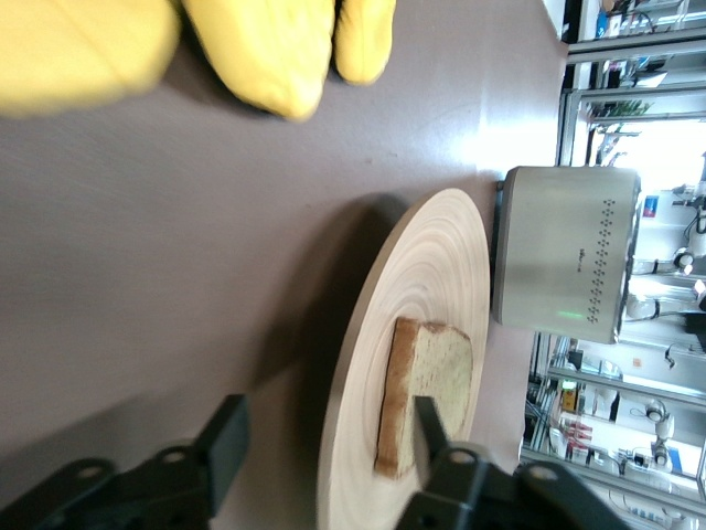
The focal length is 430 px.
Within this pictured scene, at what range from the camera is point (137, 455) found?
0.155 meters

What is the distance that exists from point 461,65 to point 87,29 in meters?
0.375

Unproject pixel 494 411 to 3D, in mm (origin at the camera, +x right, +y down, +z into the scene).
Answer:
(260, 266, 801)

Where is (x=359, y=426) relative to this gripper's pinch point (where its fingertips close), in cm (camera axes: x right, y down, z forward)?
(1.2, 2.1, 6.1)

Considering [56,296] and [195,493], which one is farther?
[56,296]

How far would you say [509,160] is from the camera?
2.154ft

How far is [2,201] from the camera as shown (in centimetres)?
11.1

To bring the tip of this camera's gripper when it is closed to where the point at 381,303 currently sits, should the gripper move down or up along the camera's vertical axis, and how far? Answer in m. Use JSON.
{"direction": "up", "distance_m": 0.045}

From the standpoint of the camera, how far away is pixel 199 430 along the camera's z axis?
179 millimetres

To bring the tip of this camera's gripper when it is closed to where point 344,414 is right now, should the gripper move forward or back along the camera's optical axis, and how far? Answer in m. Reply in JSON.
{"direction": "forward", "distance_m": 0.029}

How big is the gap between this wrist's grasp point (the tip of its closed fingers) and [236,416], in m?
0.039

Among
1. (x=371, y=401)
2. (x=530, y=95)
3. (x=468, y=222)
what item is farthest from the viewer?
(x=530, y=95)

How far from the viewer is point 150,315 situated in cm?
15.3

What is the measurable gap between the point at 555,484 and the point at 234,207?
0.149 m

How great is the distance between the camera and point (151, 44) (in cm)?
12.2

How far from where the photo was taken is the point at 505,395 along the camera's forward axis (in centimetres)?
89.1

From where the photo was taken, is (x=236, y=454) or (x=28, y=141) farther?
(x=236, y=454)

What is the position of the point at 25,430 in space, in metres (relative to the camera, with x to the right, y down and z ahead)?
(-0.095, 0.046, 0.122)

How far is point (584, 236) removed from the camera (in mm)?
555

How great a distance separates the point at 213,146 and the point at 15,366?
0.098 meters

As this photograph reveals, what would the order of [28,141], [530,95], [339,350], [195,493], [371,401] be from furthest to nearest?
[530,95]
[339,350]
[371,401]
[28,141]
[195,493]

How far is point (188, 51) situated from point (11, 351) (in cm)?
11.2

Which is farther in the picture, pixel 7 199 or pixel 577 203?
pixel 577 203

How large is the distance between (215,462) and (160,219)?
8.4cm

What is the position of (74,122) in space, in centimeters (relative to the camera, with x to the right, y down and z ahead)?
(-8.2, -4.3, 12.3)

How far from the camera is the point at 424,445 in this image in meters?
0.124

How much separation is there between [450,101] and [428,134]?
6.2cm
